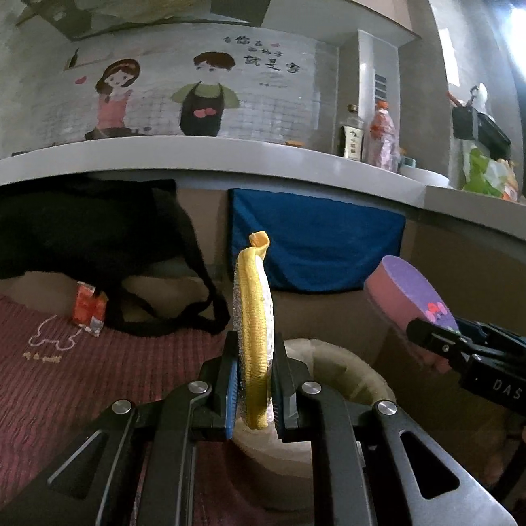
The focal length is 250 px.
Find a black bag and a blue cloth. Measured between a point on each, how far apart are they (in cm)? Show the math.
Black bag: at (98, 232), depth ~ 33.4 cm
Blue cloth: at (327, 245), depth ~ 42.3 cm
Difference in the image plane ~ 37.6 cm
Depth difference = 42.3 - 33.4 = 8.9 cm
Straight-line distance = sqrt(difference in the image plane**2 + depth difference**2) = sqrt(37.6**2 + 8.9**2) = 38.6 cm
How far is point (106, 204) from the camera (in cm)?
33.1
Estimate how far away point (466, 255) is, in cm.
32.8
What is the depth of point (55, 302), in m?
0.388
